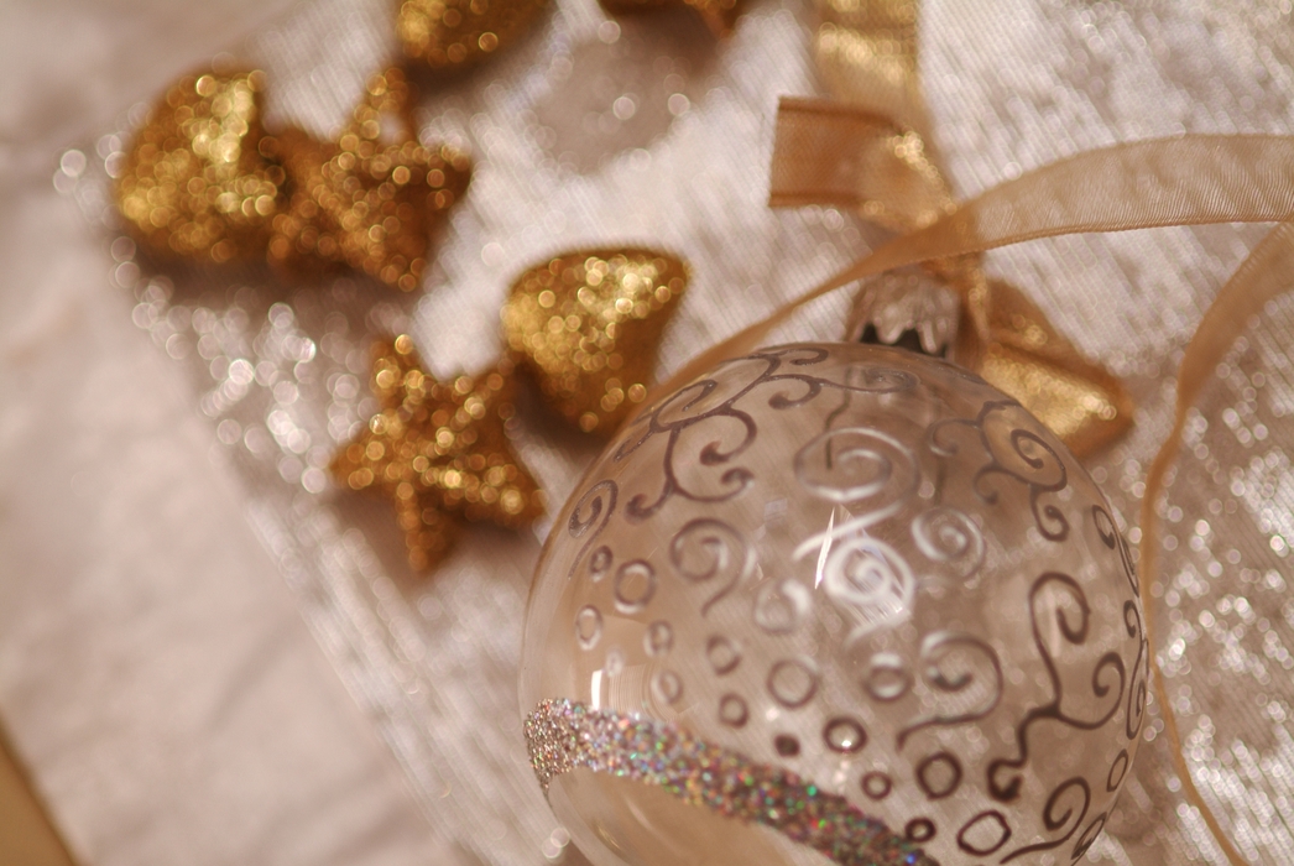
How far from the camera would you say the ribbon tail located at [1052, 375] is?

It's about 18.3 centimeters away.

